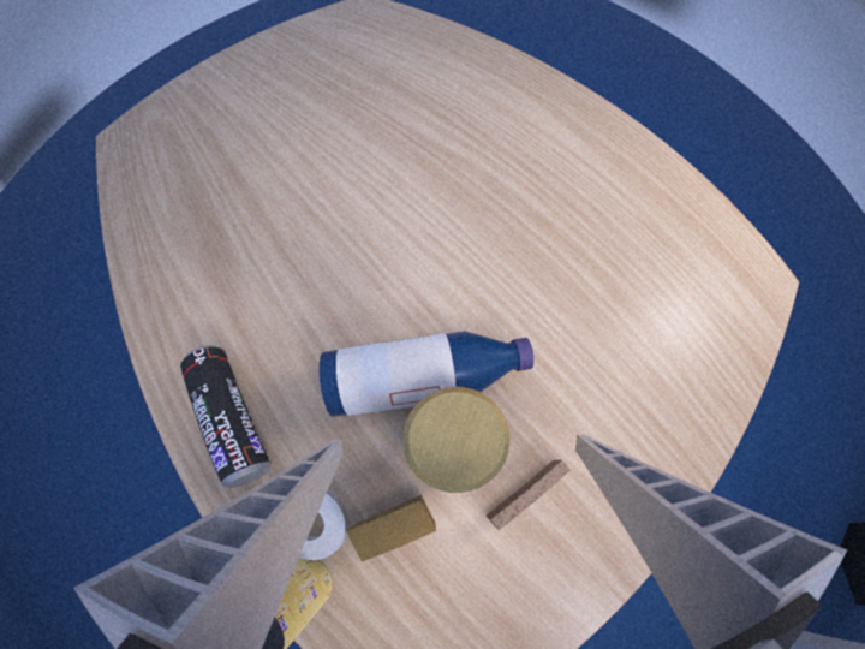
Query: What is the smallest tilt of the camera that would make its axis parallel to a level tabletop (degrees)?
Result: 68 degrees
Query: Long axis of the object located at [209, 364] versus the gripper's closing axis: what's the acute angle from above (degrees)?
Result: 58 degrees
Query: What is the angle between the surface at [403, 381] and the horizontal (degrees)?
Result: 27 degrees
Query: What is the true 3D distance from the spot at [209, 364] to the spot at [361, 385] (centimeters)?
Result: 15.5 cm
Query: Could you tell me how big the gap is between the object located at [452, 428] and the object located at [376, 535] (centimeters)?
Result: 1.7 cm
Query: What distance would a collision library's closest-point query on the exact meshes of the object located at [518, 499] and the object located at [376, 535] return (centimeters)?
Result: 4.6 cm
